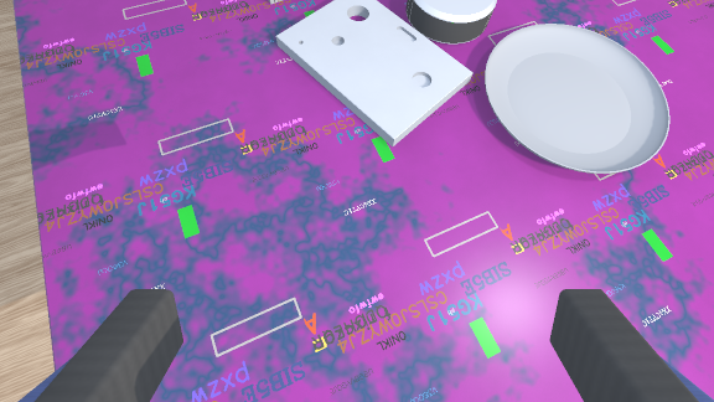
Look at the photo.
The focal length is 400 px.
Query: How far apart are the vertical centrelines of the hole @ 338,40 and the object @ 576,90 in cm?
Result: 22.1
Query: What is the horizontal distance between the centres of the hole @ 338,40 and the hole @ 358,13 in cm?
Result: 4.1
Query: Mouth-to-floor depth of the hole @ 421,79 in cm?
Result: 0.4
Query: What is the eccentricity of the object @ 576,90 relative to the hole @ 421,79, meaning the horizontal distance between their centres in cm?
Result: 13.9
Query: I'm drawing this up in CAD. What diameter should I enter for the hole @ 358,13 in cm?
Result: 2.2
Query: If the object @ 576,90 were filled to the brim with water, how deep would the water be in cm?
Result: 1.3
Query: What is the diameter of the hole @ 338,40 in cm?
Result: 1.2
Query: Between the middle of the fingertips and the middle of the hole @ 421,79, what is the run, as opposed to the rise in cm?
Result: 23.2
